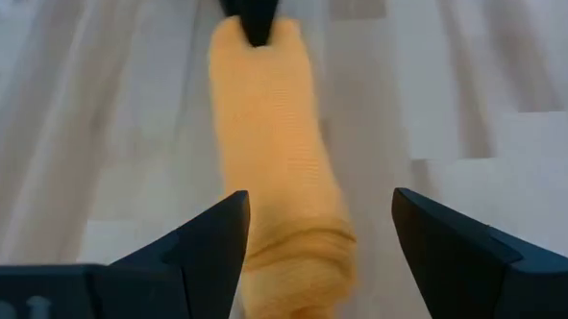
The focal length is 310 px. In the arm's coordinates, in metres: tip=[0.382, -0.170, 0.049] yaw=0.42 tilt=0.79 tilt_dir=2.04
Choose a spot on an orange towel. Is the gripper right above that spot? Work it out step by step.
Orange towel: pixel (299, 272)
Where the gripper would land: (316, 220)
Gap right in the image ≈ -0.008 m
Gap up in the image ≈ -0.020 m
Image right, in the arm's axes = (cos(yaw), sin(yaw)) = (cos(0.42), sin(0.42)) = (0.913, 0.408)
Image up, in the arm's axes = (-sin(yaw), cos(yaw)) = (-0.408, 0.913)
Move = gap right · image right + gap up · image up = -0.008 · (0.913, 0.408) + (-0.020) · (-0.408, 0.913) = (0.001, -0.022) m
Goal = tip + move = (0.382, -0.170) + (0.001, -0.022) = (0.383, -0.192) m
Length of the move = √(0.001² + (-0.022)²) = 0.022 m
Lined up (within 0.02 m)? 0.022 ≥ 0.02, so no
